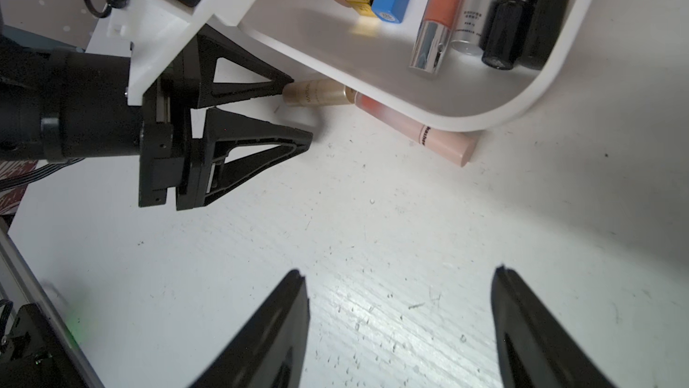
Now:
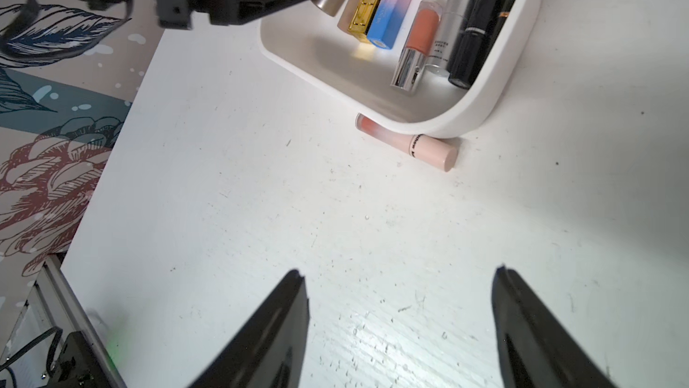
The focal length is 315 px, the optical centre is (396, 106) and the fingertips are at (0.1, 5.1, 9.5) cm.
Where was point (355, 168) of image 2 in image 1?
[357, 144]
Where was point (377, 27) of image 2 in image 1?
out of view
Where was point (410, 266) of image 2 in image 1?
[424, 260]
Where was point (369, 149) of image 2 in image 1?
[375, 124]
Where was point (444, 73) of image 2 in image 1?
[476, 51]
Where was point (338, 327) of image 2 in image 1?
[338, 320]
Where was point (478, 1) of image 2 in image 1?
out of view
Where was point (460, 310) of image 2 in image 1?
[482, 312]
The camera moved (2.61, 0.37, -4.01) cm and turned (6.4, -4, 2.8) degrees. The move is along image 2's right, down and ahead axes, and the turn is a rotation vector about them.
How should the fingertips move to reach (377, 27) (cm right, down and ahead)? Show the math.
Same point in image 1: out of view, so can't triangulate
Depth by eye ≈ 28.0 cm
Right of the camera ≈ -1.7 cm
Down from the camera ≈ -6.5 cm
From the fingertips = (right, down, depth) - fingertips = (-1.7, -6.5, 28.0) - (0.1, 5.1, 9.5) = (-1.8, -11.6, 18.5) cm
If I closed now, would that point be between the fingertips? no
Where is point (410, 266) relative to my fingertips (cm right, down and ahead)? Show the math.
Same point in image 1: (424, 260)
Lens distortion: small
Without the rotation = (424, 260) rotated by (-6.4, 4, -2.8) degrees = (458, 306)
Shift in x = 458 - 410 = 48 px
Pixels from centre = 458 - 396 = 62 px
Depth = (focal length * move right - pixels from centre * move ahead) / shift = (315 * 2.61 - 62 * (-4.01)) / 48 = (822.15 - (-248.62)) / 48 = 1070.77 / 48 = 22.3 cm
Right of the camera ≈ 1.0 cm
Down from the camera ≈ 10.6 cm
From the fingertips = (right, down, depth) - fingertips = (1.0, 10.6, 22.3) - (0.1, 5.1, 9.5) = (0.9, 5.5, 12.8) cm
If I closed now, would that point be between the fingertips? no
